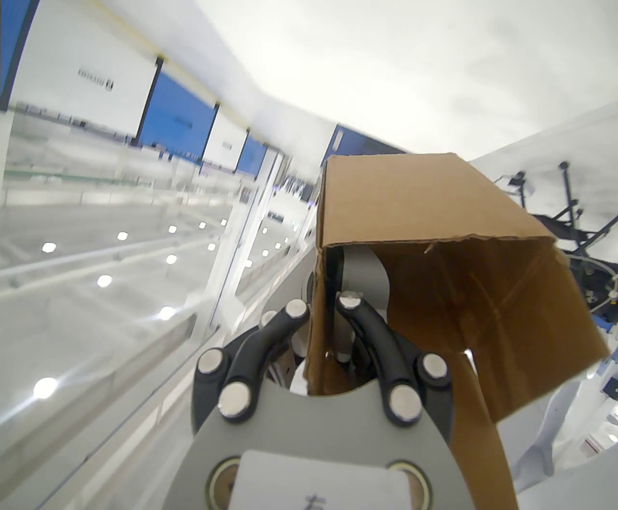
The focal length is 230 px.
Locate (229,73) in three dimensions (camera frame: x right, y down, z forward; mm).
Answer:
(-1006, -1924, 2504)

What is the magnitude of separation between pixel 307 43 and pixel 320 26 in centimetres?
5.6

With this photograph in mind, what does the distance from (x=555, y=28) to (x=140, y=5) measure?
9.614ft

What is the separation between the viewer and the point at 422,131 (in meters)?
0.50

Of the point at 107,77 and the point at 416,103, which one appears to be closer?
the point at 416,103

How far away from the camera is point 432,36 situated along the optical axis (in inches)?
10.18

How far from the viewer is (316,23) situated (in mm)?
316

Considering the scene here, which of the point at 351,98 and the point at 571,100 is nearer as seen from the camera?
the point at 571,100

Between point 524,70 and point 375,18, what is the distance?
18.0 cm

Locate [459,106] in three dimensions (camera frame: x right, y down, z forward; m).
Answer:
(0.226, -0.220, 0.365)

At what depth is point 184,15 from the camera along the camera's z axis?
166.9cm

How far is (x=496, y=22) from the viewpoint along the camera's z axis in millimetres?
206

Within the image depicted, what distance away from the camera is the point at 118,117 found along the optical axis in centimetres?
252.4

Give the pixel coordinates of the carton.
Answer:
(435, 204)

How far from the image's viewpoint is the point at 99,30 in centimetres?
200.9

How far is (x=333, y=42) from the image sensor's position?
34.2 centimetres

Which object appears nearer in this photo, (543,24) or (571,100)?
(543,24)

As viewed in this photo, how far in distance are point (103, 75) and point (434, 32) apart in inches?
138.37
